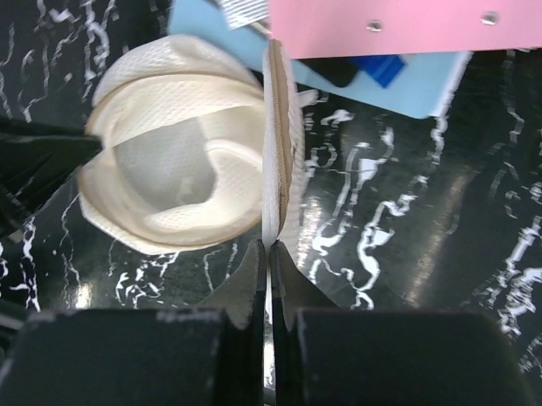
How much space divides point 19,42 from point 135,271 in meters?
0.228

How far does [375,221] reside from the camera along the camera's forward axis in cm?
29.4

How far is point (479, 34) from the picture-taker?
0.221 metres

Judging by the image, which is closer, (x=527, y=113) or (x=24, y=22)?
(x=527, y=113)

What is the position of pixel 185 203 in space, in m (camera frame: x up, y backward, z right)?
(-0.001, -0.312, -0.078)

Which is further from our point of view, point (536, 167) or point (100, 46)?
point (100, 46)

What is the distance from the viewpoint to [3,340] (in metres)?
0.389

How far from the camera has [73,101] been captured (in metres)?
0.301

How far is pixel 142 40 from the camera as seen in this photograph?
278 mm

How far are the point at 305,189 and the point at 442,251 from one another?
13.1 centimetres

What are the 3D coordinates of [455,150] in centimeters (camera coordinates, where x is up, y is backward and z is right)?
(4.1, -26.9, 14.6)

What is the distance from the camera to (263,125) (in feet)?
0.862

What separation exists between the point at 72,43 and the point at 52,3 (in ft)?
0.105

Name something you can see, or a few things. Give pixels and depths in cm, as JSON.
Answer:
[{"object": "open pouch", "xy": [164, 166], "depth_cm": 30.6}]

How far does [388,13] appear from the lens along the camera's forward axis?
22.6 centimetres

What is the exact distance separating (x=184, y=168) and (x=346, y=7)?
179 millimetres

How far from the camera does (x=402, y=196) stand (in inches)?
11.20
